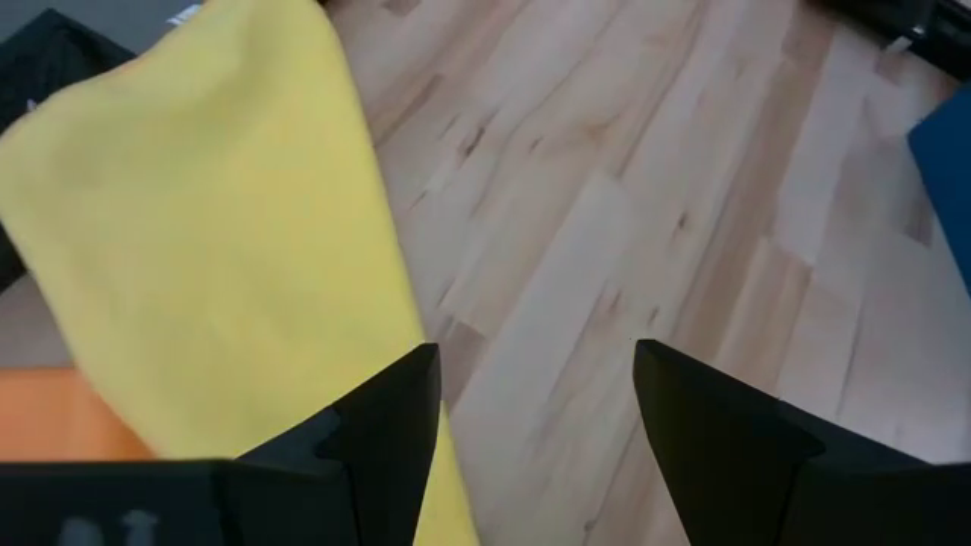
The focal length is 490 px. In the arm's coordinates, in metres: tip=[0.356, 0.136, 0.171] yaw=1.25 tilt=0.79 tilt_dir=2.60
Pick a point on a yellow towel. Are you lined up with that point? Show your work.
Yellow towel: pixel (193, 207)
Spot straight below the gripper: (441, 442)
Gap right in the image ≈ -0.144 m
Gap up in the image ≈ 0.119 m
Image right, in the arm's axes = (cos(yaw), sin(yaw)) = (cos(1.25), sin(1.25)) = (0.315, 0.949)
Image up, in the arm's axes = (-sin(yaw), cos(yaw)) = (-0.949, 0.315)
Move = gap right · image right + gap up · image up = -0.144 · (0.315, 0.949) + 0.119 · (-0.949, 0.315) = (-0.158, -0.099) m
Goal = tip + move = (0.356, 0.136) + (-0.158, -0.099) = (0.198, 0.037) m
Distance to move = √((-0.158)² + (-0.099)²) = 0.186 m
Lined up (within 0.02 m)? 0.186 ≥ 0.02, so no
